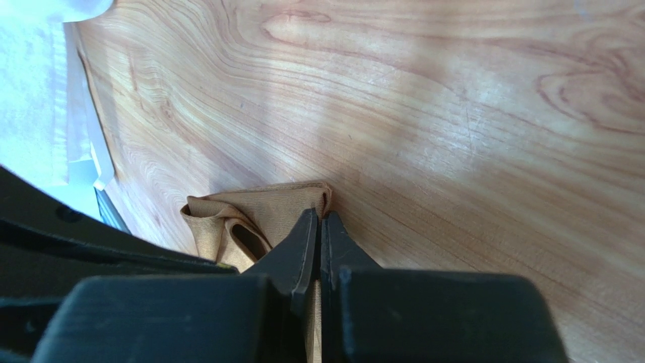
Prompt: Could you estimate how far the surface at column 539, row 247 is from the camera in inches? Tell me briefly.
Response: The depth is 3.7 inches.

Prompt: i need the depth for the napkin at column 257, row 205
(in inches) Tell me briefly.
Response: Maybe 7.5 inches.

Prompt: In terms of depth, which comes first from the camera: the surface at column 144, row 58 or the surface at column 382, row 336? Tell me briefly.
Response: The closer one is the surface at column 382, row 336.

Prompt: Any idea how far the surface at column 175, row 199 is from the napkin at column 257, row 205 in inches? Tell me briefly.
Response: approx 7.0 inches

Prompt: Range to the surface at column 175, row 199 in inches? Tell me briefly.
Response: Roughly 13.0 inches from the viewpoint.

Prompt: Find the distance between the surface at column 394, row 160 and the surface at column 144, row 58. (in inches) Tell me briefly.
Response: It's about 10.9 inches.

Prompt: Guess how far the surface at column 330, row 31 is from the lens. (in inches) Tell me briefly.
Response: Approximately 5.2 inches.

